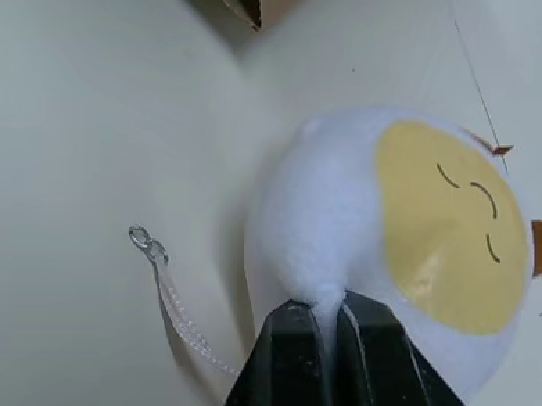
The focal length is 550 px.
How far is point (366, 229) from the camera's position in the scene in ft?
0.35

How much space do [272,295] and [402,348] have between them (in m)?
0.03

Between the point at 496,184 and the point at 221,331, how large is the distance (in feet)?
0.26

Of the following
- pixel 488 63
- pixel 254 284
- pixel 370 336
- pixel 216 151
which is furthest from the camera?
pixel 488 63

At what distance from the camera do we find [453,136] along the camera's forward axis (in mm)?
137

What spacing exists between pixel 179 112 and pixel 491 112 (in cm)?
15.3

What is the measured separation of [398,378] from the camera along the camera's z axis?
70mm

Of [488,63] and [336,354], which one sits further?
[488,63]

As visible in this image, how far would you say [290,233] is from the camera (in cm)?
10.3

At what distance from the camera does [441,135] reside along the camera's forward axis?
0.440 feet

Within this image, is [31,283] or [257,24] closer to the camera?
[31,283]

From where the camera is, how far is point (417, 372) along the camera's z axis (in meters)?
0.07

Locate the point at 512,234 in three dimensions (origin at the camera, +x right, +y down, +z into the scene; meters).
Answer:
(0.058, 0.008, 0.131)

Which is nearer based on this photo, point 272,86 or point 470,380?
point 470,380

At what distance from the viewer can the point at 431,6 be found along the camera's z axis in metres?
0.24

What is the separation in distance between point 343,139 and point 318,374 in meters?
0.06

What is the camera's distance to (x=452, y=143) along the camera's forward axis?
0.14 meters

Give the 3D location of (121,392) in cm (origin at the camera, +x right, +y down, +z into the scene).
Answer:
(-3.3, 4.2, 11.7)

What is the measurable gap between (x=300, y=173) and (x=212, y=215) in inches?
1.64

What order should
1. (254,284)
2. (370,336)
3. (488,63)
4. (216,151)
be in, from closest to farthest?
(370,336)
(254,284)
(216,151)
(488,63)

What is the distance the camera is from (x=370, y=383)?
0.225 ft

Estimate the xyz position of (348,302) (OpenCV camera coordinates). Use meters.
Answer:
(0.013, 0.017, 0.093)

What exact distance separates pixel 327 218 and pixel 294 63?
0.09 metres
